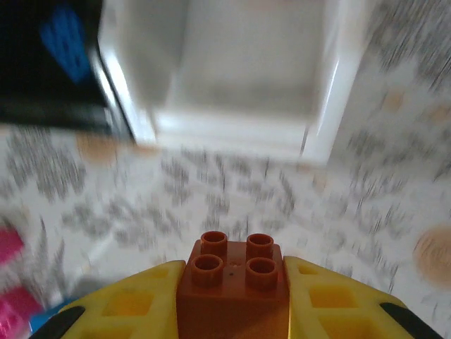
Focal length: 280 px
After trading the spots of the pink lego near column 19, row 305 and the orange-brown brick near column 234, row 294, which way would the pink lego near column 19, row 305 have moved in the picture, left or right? right
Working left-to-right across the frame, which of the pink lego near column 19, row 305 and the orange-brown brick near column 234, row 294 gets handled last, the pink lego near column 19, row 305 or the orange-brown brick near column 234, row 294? the orange-brown brick
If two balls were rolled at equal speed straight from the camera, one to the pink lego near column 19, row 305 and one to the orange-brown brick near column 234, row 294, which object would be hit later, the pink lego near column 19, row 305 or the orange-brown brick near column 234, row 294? the pink lego
